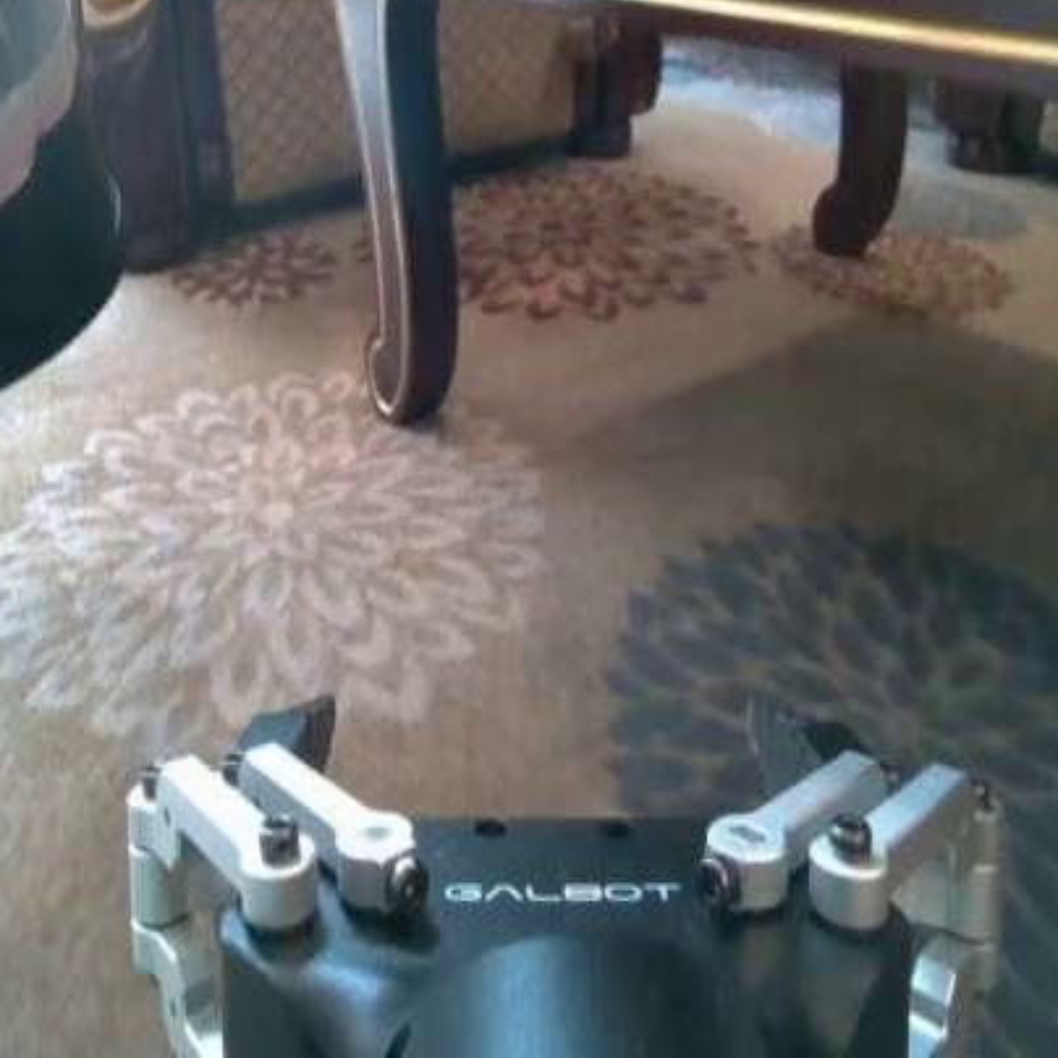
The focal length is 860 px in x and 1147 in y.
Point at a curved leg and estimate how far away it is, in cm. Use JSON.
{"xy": [852, 213], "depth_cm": 116.6}
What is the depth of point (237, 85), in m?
1.15
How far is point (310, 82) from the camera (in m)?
1.21
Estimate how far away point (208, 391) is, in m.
0.89
